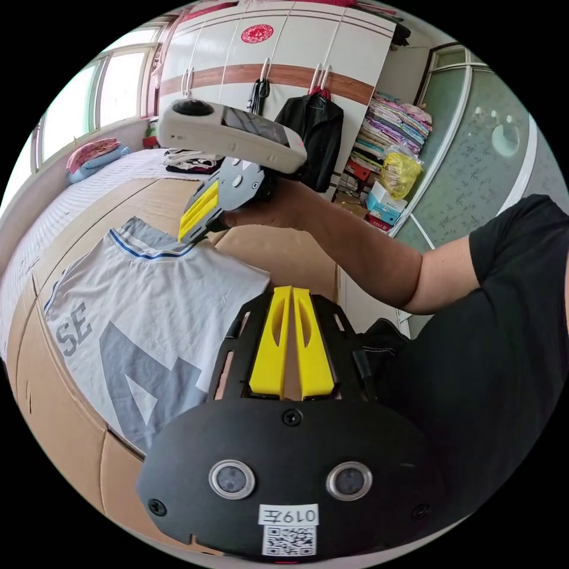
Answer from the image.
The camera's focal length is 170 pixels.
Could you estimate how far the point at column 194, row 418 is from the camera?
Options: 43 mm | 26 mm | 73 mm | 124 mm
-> 43 mm
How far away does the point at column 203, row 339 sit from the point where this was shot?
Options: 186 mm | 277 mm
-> 277 mm
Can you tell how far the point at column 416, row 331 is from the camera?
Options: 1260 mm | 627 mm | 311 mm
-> 1260 mm
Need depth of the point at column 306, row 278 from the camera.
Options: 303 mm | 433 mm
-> 433 mm
